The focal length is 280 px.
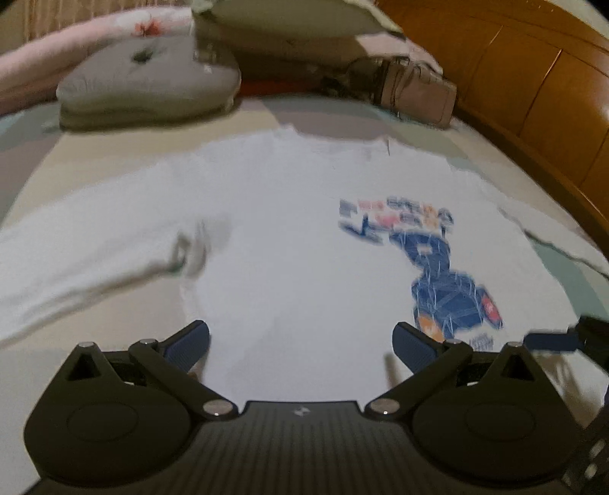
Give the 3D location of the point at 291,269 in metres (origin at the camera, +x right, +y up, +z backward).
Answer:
(-0.007, -0.009, -0.207)

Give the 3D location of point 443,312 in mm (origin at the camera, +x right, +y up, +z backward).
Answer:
(113, -44, -203)

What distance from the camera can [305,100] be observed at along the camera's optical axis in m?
0.511

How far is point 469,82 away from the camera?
0.759 metres

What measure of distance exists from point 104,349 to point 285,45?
679 millimetres

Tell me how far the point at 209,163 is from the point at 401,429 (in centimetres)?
29.6

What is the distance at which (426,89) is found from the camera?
0.573 m

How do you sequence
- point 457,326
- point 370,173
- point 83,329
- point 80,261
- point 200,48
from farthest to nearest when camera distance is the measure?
point 200,48
point 370,173
point 457,326
point 80,261
point 83,329

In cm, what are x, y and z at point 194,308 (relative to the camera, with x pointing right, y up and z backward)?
(-6.7, -3.3, -16.9)

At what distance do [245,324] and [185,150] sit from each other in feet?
0.782

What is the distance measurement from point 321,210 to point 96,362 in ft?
0.735

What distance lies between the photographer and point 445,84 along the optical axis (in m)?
0.563

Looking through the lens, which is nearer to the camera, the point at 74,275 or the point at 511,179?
the point at 74,275

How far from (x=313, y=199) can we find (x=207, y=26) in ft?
1.709

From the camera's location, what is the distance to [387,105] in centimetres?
60.1

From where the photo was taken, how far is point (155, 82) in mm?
309

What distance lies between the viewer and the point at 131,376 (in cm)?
8.0

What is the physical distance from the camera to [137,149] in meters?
0.291

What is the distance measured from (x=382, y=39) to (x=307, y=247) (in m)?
0.786

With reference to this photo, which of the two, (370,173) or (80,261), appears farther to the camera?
(370,173)

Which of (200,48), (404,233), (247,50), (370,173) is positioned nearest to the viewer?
(404,233)

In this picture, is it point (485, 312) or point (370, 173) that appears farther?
point (370, 173)

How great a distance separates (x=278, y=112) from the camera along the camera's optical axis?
43.3 centimetres
